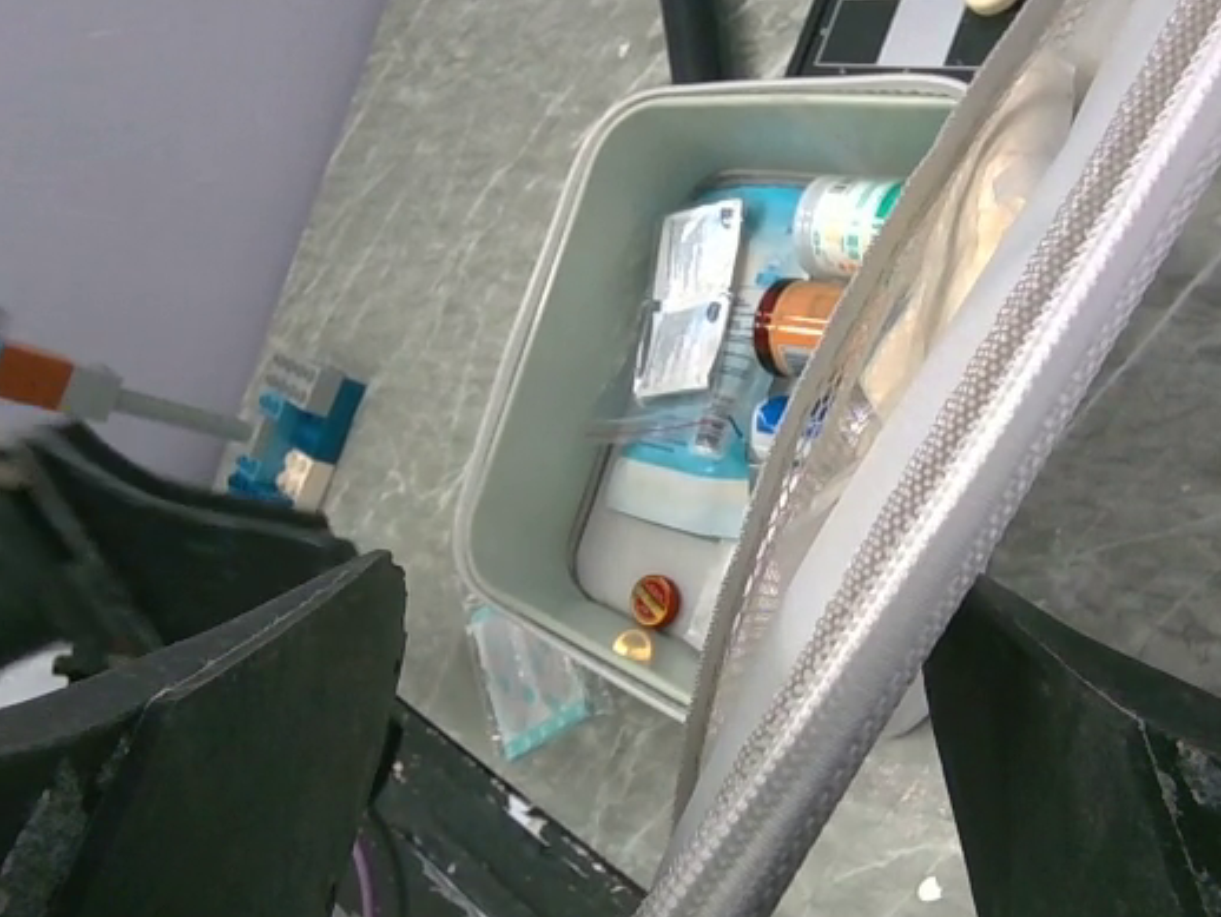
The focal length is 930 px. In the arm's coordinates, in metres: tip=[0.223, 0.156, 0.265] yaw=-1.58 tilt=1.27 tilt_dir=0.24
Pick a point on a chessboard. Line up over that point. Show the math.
Chessboard: pixel (887, 12)
Going straight down, the gripper lands at: (1103, 674)
Gap right in the picture ~ -0.052 m
Gap up in the picture ~ 0.310 m
Picture right, in the arm's axes = (cos(yaw), sin(yaw)) = (cos(-1.58), sin(-1.58)) = (-0.009, -1.000)
Picture up, in the arm's axes = (-sin(yaw), cos(yaw)) = (1.000, -0.009)
Move = gap right * picture right + gap up * picture up = -0.052 * (-0.009, -1.000) + 0.310 * (1.000, -0.009) = (0.310, 0.049) m
New position = tip + move = (0.223, 0.156) + (0.310, 0.049) = (0.533, 0.205) m
Distance to move = sqrt(0.310**2 + 0.049**2) = 0.314 m
Lined up before moving (within 0.02 m)? 0.314 >= 0.02, so no
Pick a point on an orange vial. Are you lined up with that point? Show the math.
Orange vial: pixel (793, 314)
Going straight down, the gripper lands at: (1103, 674)
Gap right in the picture ~ -0.092 m
Gap up in the picture ~ 0.150 m
Picture right, in the arm's axes = (cos(yaw), sin(yaw)) = (cos(-1.58), sin(-1.58)) = (-0.009, -1.000)
Picture up, in the arm's axes = (-sin(yaw), cos(yaw)) = (1.000, -0.009)
Move = gap right * picture right + gap up * picture up = -0.092 * (-0.009, -1.000) + 0.150 * (1.000, -0.009) = (0.151, 0.091) m
New position = tip + move = (0.223, 0.156) + (0.151, 0.091) = (0.374, 0.247) m
Distance to move = sqrt(0.151**2 + 0.091**2) = 0.176 m
Lined up (within 0.02 m)? 0.176 >= 0.02, so no
